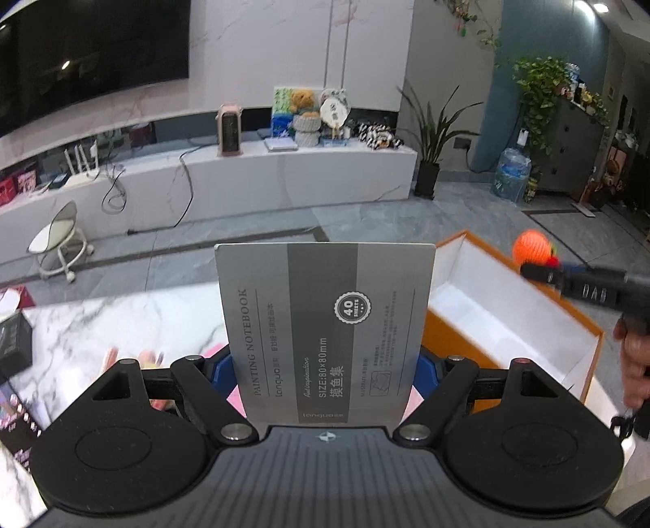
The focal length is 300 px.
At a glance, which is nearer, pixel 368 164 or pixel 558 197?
pixel 368 164

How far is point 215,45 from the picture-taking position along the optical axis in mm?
1094

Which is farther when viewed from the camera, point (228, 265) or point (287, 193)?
point (287, 193)

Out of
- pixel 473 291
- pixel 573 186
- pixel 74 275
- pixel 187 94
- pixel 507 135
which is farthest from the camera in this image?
pixel 573 186

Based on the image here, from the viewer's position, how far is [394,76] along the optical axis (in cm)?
148.0

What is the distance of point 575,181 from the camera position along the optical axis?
2174 mm

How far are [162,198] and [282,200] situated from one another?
0.600 metres

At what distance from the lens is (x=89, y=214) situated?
1126mm

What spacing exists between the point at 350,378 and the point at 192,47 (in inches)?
63.17

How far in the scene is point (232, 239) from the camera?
1.302 meters

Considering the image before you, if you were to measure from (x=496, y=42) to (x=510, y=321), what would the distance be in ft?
7.065

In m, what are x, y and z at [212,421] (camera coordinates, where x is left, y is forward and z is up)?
(0.027, 0.063, -0.036)

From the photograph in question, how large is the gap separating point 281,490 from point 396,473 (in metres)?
0.022

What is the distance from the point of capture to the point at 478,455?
0.158ft

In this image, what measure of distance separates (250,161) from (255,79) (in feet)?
1.522

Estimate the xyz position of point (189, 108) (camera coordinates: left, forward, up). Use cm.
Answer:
(69.3, 125.8, 82.2)

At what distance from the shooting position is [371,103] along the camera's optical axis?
1564 mm

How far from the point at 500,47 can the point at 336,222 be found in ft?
5.979

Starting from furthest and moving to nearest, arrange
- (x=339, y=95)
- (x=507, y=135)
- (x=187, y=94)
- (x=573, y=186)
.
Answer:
(x=573, y=186)
(x=507, y=135)
(x=339, y=95)
(x=187, y=94)

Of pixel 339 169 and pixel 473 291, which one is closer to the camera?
pixel 473 291

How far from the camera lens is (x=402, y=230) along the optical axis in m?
1.481

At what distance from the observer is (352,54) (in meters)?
1.335

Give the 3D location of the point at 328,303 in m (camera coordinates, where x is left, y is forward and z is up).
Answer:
(-0.001, 0.106, -0.011)
